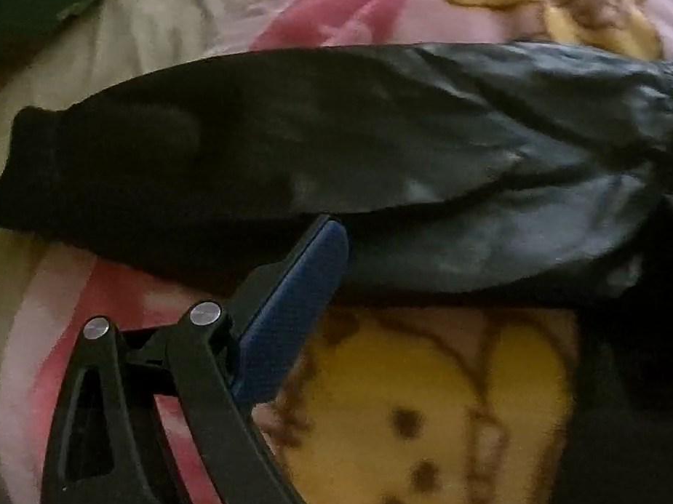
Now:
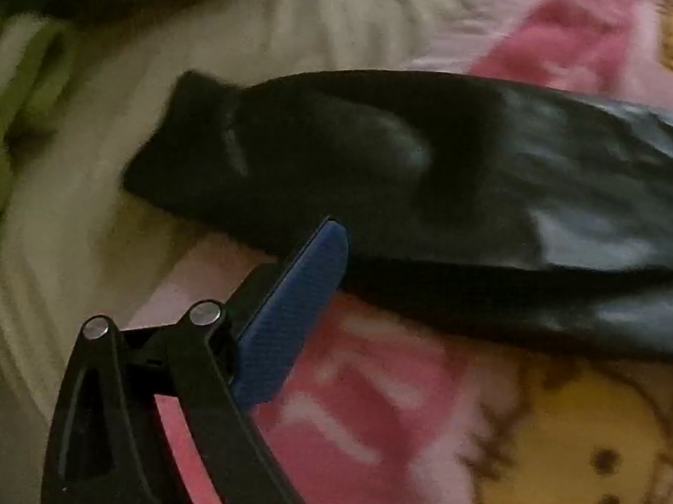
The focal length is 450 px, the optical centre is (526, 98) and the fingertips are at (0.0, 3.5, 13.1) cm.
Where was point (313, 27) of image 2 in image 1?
[126, 45]
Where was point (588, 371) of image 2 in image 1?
[368, 323]
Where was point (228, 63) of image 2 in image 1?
[59, 95]
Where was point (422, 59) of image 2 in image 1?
[212, 49]
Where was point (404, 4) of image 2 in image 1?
[201, 5]
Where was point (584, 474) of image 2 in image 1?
[387, 438]
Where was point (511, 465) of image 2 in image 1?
[308, 432]
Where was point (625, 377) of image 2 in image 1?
[414, 326]
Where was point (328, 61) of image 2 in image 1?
[136, 72]
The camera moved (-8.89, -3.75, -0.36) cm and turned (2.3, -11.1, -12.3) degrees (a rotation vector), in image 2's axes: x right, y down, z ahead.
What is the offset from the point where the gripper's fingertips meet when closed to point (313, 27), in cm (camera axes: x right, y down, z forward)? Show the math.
Same point in image 1: (126, 45)
Lens distortion: too large to triangulate
Estimated depth ≈ 31.1 cm
Right of the camera ≈ -16.1 cm
Down from the camera ≈ -5.4 cm
Offset = (right, down, depth) - fingertips = (-16.1, -5.4, 31.1) - (0.0, 3.5, 13.1) = (-16.1, -8.9, 18.0) cm
Would the fingertips close on that exact spot? no
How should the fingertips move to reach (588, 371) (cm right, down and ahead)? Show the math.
Same point in image 1: (368, 323)
Lens distortion: too large to triangulate
Estimated depth ≈ 19.2 cm
Right of the camera ≈ 3.1 cm
Down from the camera ≈ 13.6 cm
Offset = (right, down, depth) - fingertips = (3.1, 13.6, 19.2) - (0.0, 3.5, 13.1) = (3.1, 10.1, 6.1) cm
Would the fingertips close on that exact spot? no
